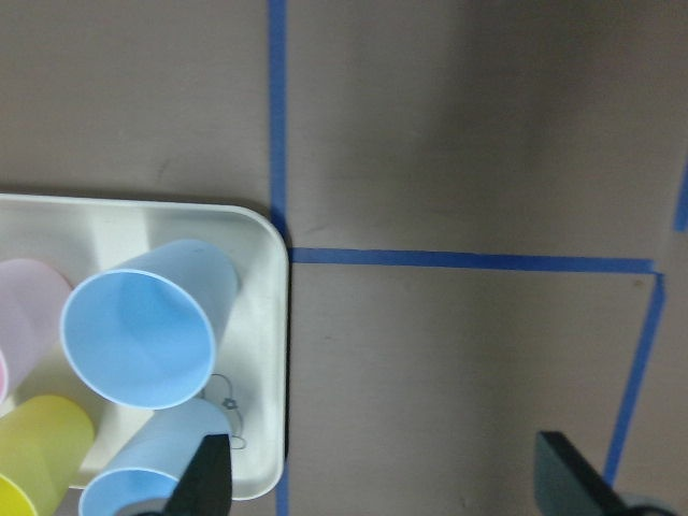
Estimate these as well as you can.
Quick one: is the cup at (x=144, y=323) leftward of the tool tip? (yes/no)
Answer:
Yes.
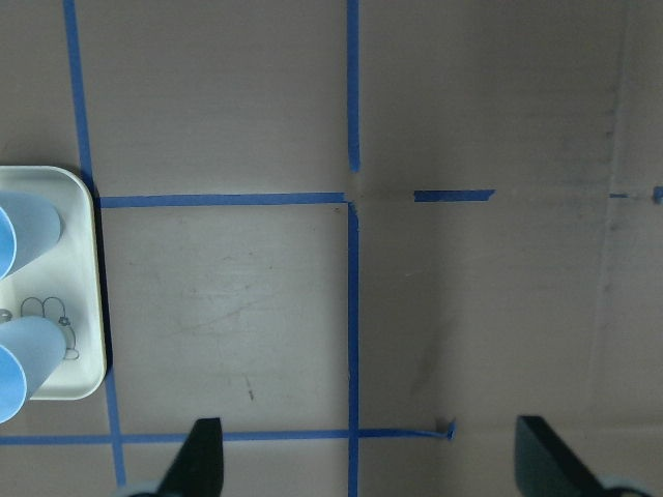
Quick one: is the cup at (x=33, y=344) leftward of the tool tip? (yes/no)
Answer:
Yes.
